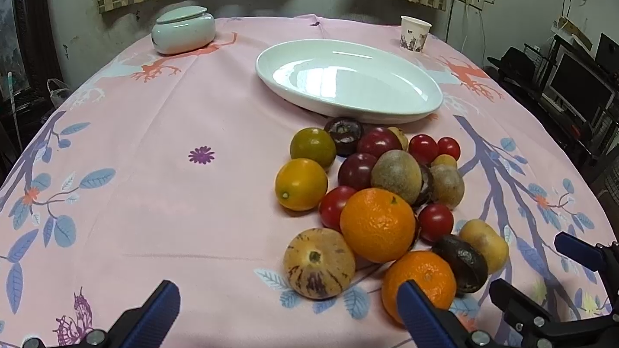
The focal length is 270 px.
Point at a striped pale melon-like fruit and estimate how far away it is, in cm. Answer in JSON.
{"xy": [317, 262], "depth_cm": 14.2}
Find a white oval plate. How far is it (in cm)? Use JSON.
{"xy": [331, 78], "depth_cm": 34.6}
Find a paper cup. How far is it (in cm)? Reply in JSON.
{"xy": [415, 29], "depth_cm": 43.4}
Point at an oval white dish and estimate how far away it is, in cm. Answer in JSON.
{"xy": [182, 29], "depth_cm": 40.2}
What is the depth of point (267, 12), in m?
0.934
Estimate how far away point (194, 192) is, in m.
0.210
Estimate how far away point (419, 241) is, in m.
0.185
